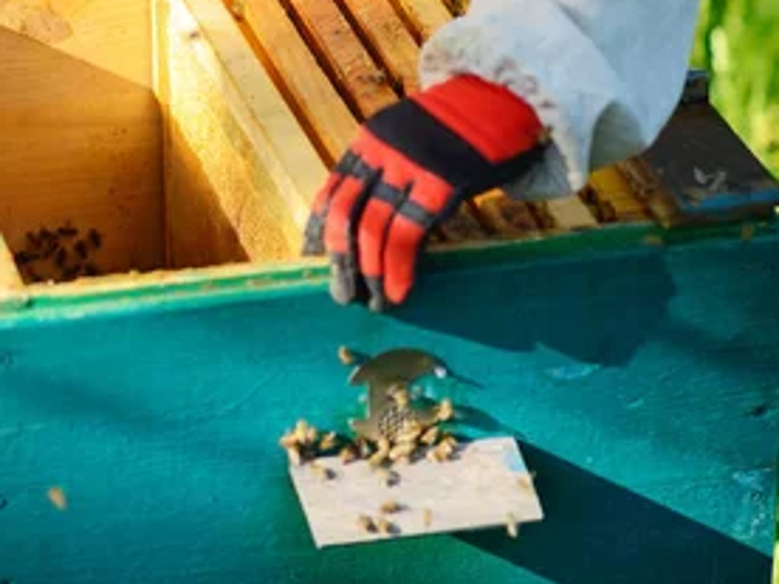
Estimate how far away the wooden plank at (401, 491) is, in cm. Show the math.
Endpoints: (301, 510), (533, 481)
Actual size ≈ 17.6 cm
Size in the image = sqrt((533 - 301)^2 + (510 - 481)^2) = 234 px
Focal length ≈ 2290 px
Depth = focal length * actual size / size in the image = 2290 * 17.6 / 234 = 172.2 cm
